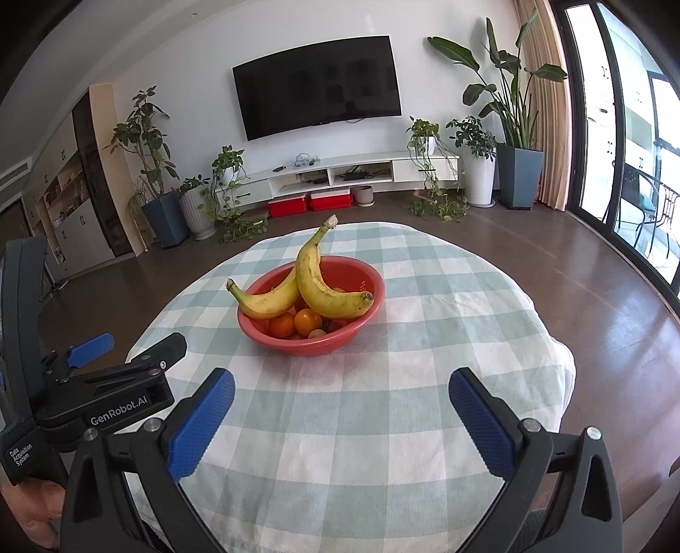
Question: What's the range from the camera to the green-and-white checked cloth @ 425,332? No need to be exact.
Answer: Roughly 0.3 m

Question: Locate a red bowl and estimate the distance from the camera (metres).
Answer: 264,336, 0.3 m

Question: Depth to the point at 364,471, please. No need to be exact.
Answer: Roughly 0.2 m

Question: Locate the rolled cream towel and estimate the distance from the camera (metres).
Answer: This image doesn't seem to have a rolled cream towel in it.

